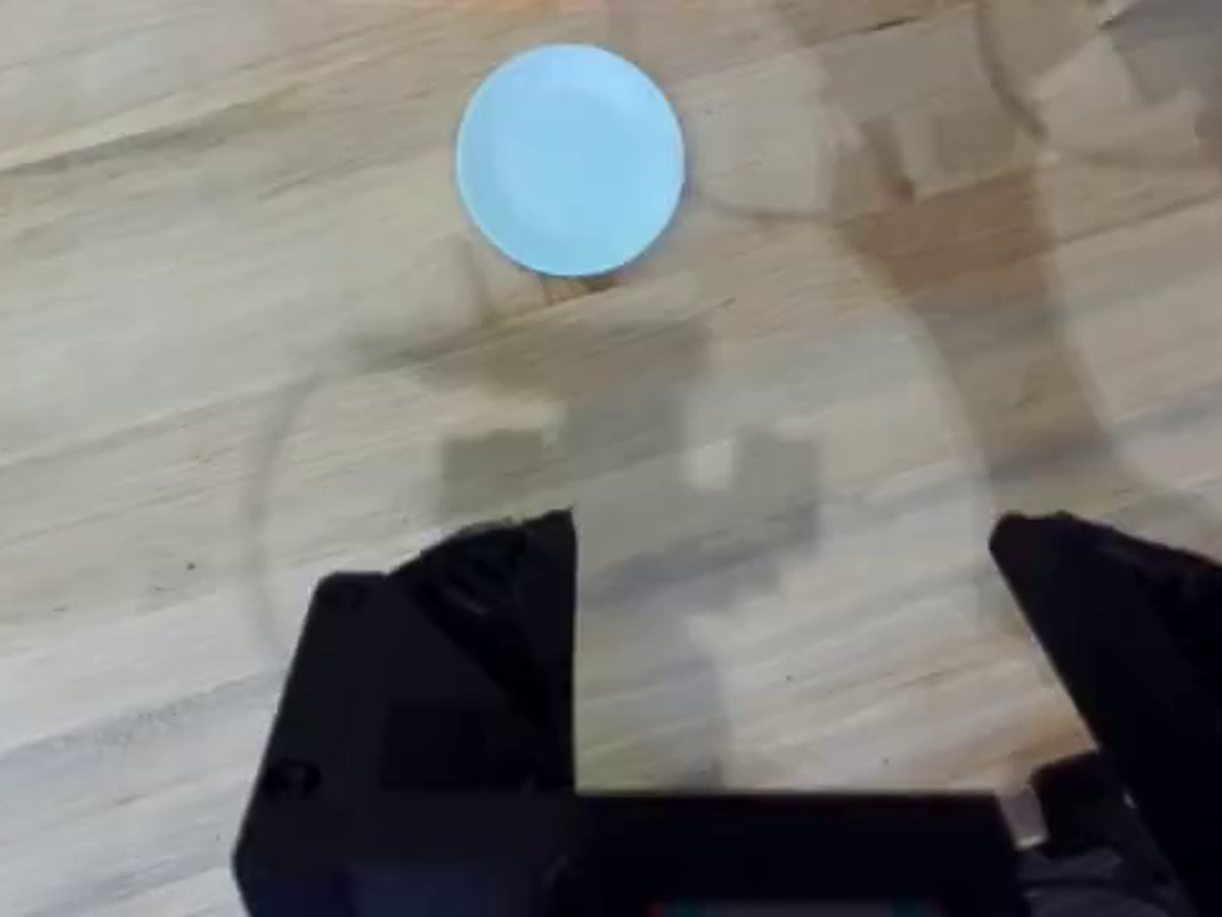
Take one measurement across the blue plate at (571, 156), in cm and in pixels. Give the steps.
Actual size: about 11.7 cm
Opposite edges: (454, 163), (686, 163)
Apparent size = 686 - 454 = 232 px
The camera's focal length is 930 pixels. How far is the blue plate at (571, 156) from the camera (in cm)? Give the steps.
Depth = focal length * actual size / apparent size = 930 * 11.7 / 232 = 46.9 cm
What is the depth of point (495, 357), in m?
0.476
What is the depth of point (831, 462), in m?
0.493
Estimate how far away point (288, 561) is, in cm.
47.5
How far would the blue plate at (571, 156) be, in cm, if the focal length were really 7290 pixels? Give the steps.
Depth = focal length * actual size / apparent size = 7290 * 11.7 / 232 = 367.6 cm
